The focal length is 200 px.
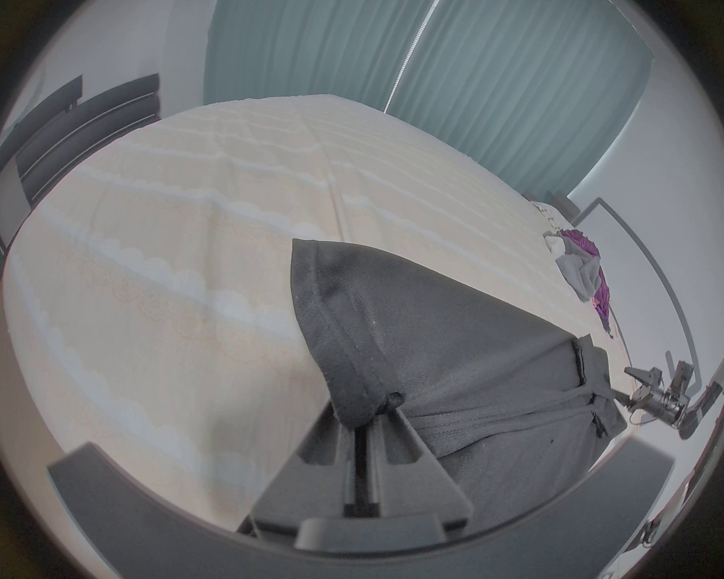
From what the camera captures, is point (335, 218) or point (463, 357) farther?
point (335, 218)

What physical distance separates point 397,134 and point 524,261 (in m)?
0.527

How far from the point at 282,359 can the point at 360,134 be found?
1.541ft

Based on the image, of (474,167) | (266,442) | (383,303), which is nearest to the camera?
(266,442)

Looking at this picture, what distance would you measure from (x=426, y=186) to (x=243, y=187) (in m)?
0.272

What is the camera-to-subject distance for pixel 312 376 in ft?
0.296

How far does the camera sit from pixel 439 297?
0.137 meters

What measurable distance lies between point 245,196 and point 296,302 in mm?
108

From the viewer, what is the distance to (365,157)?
27.3cm

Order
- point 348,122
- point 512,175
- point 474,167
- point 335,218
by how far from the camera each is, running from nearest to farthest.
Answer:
point 335,218, point 348,122, point 474,167, point 512,175

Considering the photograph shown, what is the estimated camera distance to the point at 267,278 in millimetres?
110

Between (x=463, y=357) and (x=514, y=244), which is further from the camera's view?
(x=514, y=244)

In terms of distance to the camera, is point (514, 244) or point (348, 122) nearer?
point (514, 244)

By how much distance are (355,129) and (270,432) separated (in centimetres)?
53.0

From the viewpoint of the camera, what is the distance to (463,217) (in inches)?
10.88

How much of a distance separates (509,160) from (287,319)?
6.041ft

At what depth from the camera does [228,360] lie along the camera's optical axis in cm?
7.9

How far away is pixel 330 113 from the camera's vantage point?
43.1 centimetres

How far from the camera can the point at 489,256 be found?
23.6cm

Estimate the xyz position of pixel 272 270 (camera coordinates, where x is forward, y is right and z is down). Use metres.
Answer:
(0.114, -0.055, -0.012)

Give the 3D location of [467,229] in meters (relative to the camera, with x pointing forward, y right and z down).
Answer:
(0.257, 0.155, -0.089)

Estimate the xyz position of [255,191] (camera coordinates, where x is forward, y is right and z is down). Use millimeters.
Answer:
(145, -92, -85)

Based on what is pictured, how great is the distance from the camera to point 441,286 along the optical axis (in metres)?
0.144
